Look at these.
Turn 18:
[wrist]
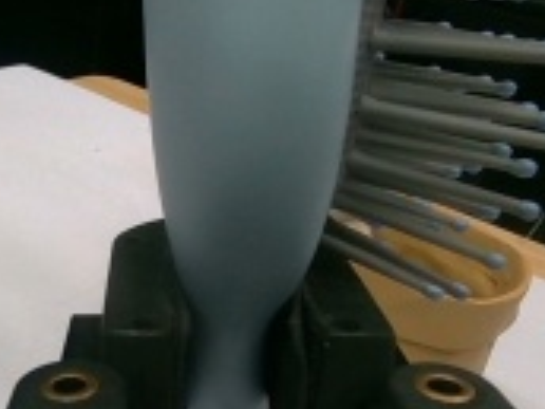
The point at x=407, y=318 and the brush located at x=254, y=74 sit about 0.158 m from each other.
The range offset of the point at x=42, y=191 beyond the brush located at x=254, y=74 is 0.311 m.
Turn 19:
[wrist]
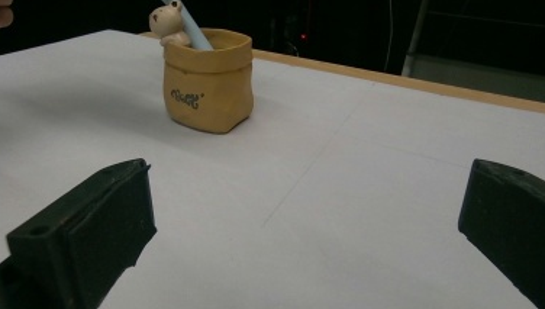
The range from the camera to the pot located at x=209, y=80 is 0.262 m.
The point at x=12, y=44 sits 1.046 m from the camera.
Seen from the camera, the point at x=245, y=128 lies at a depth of 0.301 m.
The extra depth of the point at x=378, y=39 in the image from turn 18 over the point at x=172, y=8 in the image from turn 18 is 0.030 m.
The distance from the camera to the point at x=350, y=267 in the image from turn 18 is 0.094 m.
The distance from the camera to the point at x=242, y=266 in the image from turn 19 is 0.173 m.
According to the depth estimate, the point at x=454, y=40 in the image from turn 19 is 1.436 m from the camera.
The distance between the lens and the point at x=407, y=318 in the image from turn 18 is 0.215 m.
